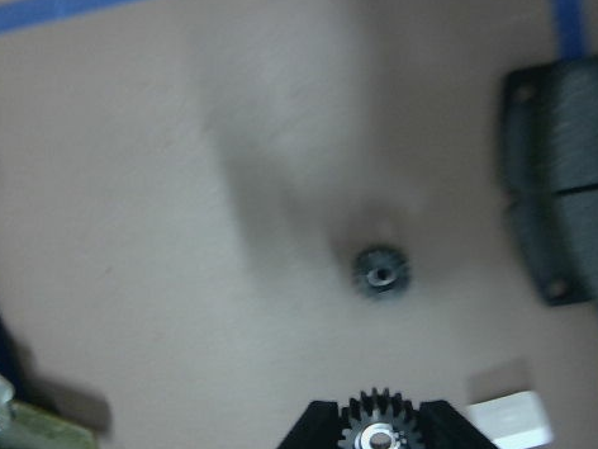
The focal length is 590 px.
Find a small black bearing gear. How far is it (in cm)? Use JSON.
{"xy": [380, 444], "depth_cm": 13.0}
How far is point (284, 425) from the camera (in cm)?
25.3
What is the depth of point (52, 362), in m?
0.250
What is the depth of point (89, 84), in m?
0.220
